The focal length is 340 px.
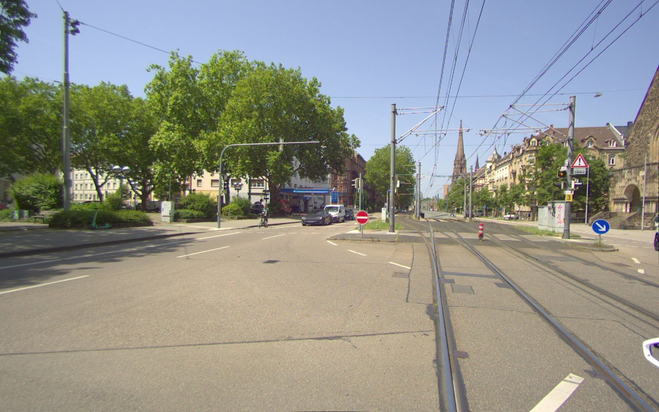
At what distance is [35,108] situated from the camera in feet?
135

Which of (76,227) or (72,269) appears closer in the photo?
(72,269)

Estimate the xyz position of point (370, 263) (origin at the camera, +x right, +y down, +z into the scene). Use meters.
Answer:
(1.03, 1.42, 9.03)

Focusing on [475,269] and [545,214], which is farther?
[545,214]

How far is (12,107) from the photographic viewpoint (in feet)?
131

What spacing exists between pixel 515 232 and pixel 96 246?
22259mm

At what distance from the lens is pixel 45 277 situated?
294 inches

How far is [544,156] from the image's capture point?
59.4 m

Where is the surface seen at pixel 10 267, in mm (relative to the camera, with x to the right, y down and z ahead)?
(-8386, 1479, 8808)

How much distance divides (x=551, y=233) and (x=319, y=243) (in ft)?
50.7

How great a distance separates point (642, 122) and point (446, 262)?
50001mm

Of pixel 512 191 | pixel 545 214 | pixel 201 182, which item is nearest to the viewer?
pixel 545 214

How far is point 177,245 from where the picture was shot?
1340cm

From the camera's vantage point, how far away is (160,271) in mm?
8155

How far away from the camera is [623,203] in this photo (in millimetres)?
40817

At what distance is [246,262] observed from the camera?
30.8 ft

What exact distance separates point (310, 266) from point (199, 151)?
35.6m

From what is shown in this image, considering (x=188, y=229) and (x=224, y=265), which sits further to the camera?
(x=188, y=229)

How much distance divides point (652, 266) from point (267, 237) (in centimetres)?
1413

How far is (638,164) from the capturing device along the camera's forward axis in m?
37.2

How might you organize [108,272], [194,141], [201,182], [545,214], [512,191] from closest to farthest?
1. [108,272]
2. [545,214]
3. [194,141]
4. [512,191]
5. [201,182]

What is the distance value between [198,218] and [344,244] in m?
18.4

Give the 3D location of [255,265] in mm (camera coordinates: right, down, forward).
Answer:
(-2009, 1438, 8916)
